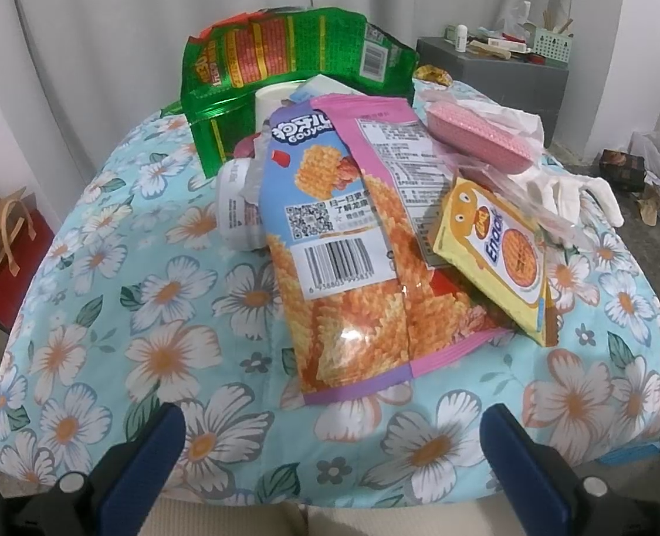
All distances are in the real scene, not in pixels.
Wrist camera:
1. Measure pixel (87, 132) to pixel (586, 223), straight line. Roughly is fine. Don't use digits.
one hundred fifty-three centimetres
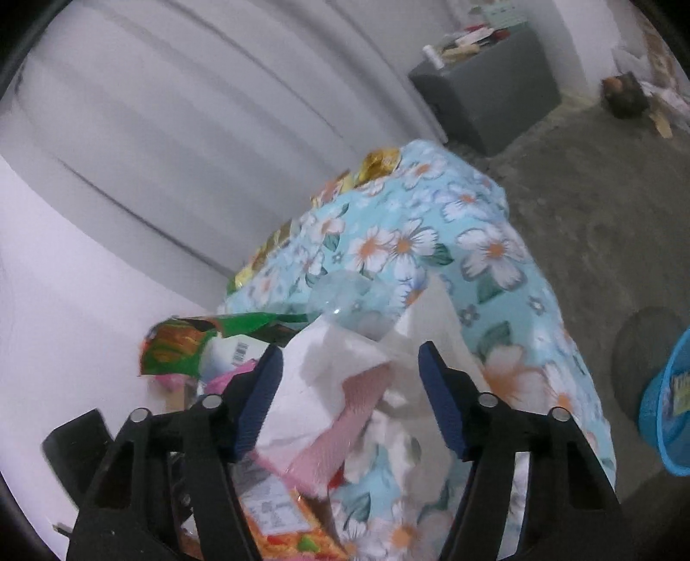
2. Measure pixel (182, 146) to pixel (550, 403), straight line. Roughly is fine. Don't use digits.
one hundred thirty-four centimetres
